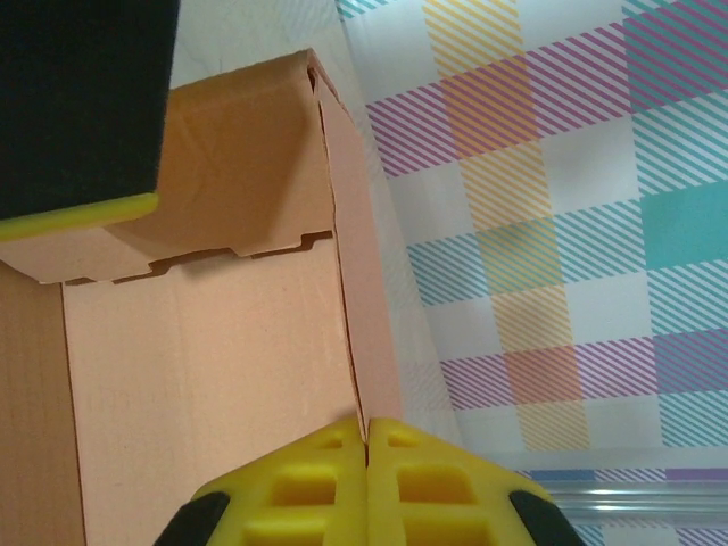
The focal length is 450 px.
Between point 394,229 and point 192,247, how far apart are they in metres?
0.370

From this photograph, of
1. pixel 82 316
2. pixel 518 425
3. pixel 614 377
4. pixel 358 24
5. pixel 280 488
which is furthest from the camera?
pixel 518 425

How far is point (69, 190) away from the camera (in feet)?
0.232

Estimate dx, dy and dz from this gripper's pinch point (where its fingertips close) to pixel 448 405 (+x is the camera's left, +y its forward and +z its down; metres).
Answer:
(-0.116, 0.490, 0.136)

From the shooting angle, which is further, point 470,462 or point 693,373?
point 693,373

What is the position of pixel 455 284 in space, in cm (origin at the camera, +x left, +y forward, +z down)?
(-12.3, 57.0, 1.3)

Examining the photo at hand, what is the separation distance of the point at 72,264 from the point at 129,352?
0.036 meters

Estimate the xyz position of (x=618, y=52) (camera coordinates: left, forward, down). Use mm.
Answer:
(-252, 429, -215)

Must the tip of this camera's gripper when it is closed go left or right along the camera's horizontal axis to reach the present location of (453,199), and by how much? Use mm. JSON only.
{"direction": "right", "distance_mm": 110}

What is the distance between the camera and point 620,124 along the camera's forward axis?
1.488 feet

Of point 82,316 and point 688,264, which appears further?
point 688,264

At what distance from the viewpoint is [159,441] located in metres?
0.156

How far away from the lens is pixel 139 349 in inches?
6.25

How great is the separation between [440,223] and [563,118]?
17.1 centimetres

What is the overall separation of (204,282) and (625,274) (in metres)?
0.509

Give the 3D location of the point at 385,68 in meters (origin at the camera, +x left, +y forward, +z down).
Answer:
(-0.029, 0.484, -0.224)

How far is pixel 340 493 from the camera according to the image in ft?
0.209

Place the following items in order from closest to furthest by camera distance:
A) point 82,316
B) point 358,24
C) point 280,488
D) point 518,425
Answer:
point 280,488 → point 82,316 → point 358,24 → point 518,425

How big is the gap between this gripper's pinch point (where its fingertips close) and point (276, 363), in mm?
70

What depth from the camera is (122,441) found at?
153 millimetres

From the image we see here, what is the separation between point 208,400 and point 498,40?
44.9 cm

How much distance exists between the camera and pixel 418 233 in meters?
0.553

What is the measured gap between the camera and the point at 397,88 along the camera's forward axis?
0.489 metres

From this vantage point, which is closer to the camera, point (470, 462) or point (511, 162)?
point (470, 462)

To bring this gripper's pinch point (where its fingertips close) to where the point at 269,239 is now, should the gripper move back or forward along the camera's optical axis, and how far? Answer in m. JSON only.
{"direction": "forward", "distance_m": 0.052}

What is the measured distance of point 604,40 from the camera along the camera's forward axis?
1.404 feet

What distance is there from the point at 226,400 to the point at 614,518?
684 mm
